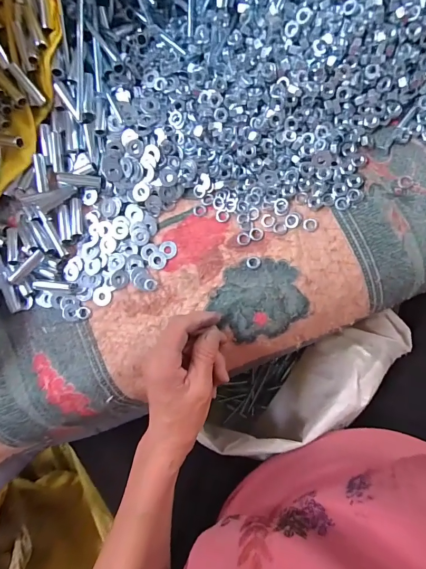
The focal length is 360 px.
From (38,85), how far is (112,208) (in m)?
0.14

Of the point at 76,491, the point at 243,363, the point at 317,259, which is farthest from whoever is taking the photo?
the point at 76,491

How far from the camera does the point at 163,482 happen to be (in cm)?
30.9

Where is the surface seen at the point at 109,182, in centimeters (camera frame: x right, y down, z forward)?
(-10.7, -10.5, 36.6)

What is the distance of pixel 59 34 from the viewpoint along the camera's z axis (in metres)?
0.34

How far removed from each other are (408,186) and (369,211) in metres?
0.04

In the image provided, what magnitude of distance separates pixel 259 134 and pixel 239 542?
13.79 inches

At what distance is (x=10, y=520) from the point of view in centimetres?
59.5

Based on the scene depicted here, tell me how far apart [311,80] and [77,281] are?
30.1 cm

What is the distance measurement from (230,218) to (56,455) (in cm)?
68.4

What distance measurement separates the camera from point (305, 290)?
0.34 meters

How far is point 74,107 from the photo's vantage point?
1.165 ft

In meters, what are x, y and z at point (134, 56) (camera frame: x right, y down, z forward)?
(-0.081, -0.236, 0.368)

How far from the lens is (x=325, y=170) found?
13.58 inches

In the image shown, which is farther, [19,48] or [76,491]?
[76,491]

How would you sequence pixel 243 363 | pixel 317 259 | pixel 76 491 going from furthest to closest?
pixel 76 491
pixel 243 363
pixel 317 259

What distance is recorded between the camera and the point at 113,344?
354 mm

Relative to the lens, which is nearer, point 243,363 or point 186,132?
point 186,132

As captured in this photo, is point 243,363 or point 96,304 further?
point 243,363

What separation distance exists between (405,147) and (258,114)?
0.15 metres

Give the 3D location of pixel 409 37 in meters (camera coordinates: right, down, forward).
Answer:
(0.177, -0.222, 0.319)

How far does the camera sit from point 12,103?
364 millimetres

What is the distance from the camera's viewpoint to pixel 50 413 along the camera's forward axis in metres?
0.36
